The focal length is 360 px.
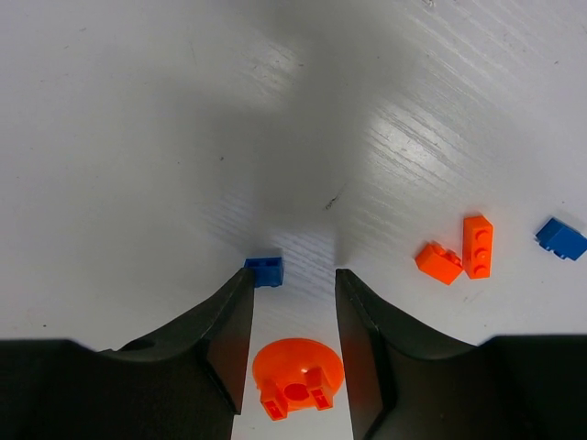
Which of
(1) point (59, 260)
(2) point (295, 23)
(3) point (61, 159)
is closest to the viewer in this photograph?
(2) point (295, 23)

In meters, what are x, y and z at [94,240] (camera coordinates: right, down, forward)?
(-0.088, 0.007, 0.154)

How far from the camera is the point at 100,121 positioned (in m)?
0.131

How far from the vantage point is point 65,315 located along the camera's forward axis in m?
0.174

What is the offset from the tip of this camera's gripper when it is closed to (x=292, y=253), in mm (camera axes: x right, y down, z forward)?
(-1, -9, 4)

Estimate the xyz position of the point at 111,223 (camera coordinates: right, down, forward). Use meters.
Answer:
(-0.079, -0.001, 0.150)

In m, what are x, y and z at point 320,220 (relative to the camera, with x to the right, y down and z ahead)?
(0.008, -0.002, 0.145)

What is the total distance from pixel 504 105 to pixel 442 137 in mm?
23

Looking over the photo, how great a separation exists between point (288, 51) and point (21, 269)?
0.152m

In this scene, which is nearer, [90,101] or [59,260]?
[90,101]

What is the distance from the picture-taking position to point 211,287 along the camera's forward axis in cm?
16.3

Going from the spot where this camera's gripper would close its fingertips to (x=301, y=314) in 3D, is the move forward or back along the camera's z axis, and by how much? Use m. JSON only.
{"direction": "forward", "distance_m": 0.019}

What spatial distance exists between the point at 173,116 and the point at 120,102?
0.019 meters

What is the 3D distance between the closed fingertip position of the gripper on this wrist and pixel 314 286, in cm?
1.5

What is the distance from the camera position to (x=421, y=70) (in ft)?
0.391

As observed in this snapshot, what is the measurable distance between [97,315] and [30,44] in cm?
11.8

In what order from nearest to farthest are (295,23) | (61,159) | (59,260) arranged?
(295,23) < (61,159) < (59,260)

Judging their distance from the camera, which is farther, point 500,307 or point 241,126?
point 500,307

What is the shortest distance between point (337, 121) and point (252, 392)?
14.8 cm

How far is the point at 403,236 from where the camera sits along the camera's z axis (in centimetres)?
14.7

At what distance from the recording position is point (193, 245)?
0.502 feet

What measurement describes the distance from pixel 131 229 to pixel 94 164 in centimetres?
3.0

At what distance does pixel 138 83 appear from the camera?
0.125 m

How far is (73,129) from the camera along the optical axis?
13.3 cm

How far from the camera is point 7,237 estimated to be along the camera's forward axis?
0.509 feet

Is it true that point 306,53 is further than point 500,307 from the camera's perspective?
No

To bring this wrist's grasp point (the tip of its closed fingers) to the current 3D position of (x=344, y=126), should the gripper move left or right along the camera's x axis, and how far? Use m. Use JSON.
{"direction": "right", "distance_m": 0.019}
